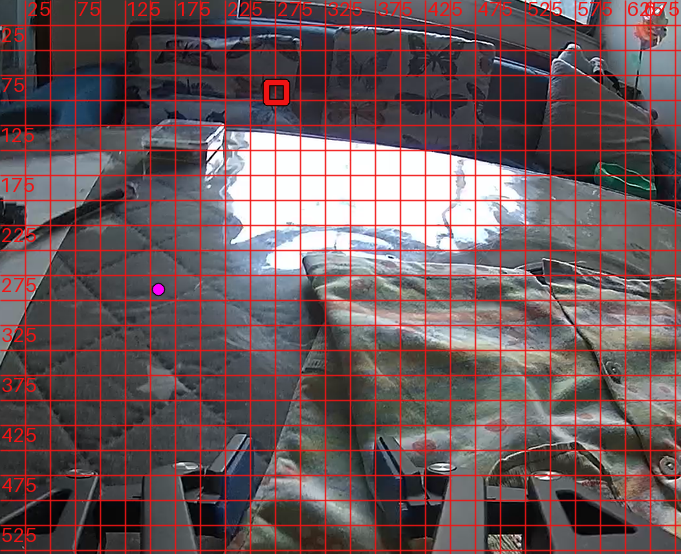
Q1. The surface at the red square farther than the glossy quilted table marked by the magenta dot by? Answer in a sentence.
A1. My estimate is 1.38 m.

